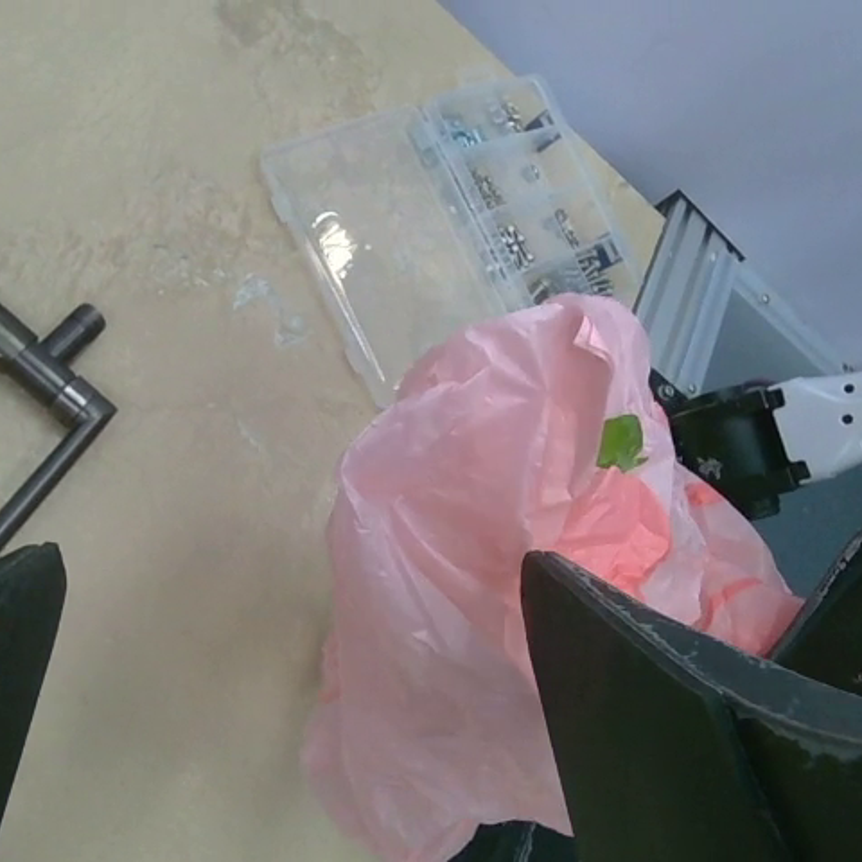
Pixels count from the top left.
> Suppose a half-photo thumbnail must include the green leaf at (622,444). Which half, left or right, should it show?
right
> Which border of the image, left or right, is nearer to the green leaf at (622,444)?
right
